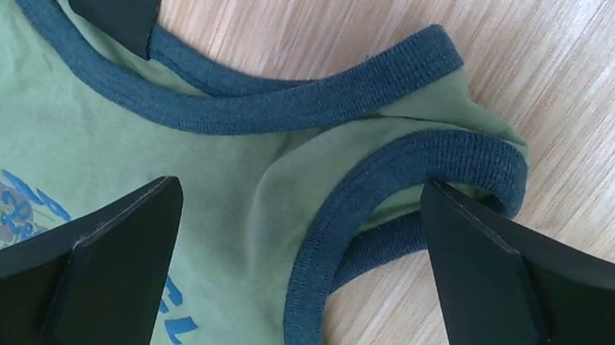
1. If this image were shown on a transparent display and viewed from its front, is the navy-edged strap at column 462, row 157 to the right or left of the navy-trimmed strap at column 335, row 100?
right
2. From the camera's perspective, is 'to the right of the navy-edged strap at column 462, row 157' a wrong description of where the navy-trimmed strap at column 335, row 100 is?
yes
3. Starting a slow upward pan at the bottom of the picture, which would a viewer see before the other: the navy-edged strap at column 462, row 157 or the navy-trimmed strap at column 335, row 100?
the navy-edged strap
